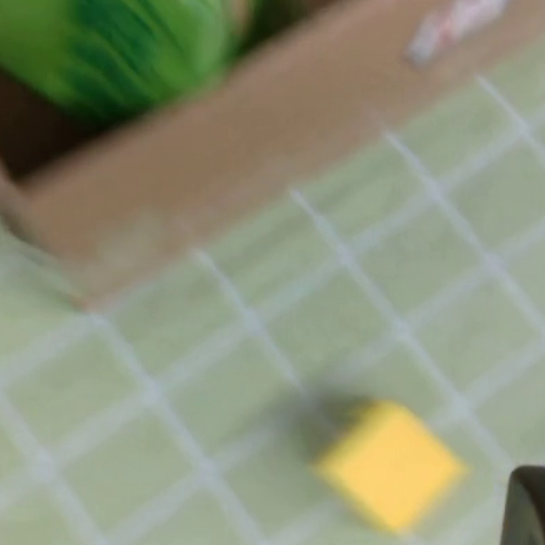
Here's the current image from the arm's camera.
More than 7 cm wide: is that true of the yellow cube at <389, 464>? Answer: no
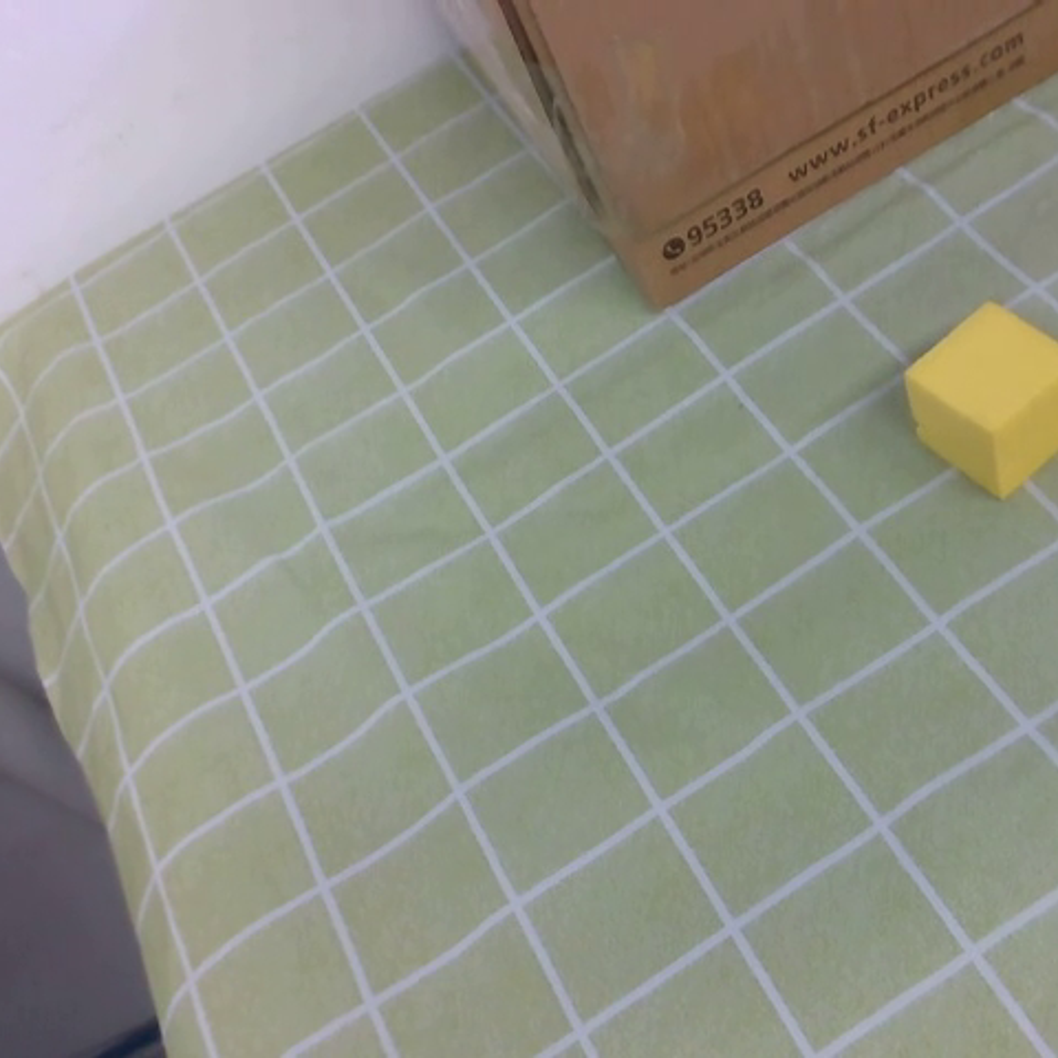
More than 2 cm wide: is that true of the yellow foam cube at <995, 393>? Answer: yes
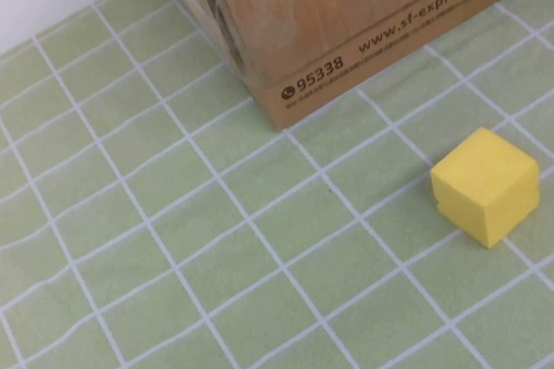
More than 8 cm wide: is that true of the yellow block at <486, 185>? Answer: no
